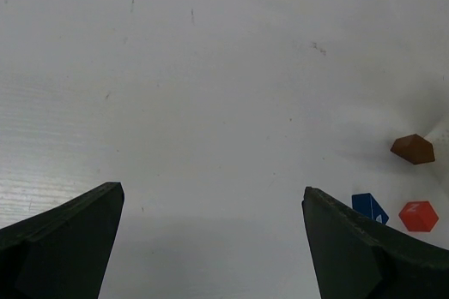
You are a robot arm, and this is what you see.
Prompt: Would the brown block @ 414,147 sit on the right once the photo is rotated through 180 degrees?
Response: No.

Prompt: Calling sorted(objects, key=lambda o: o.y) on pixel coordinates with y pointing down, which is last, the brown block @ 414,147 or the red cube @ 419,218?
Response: The red cube.

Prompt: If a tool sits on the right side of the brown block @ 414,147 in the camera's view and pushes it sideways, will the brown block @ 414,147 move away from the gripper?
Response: No.

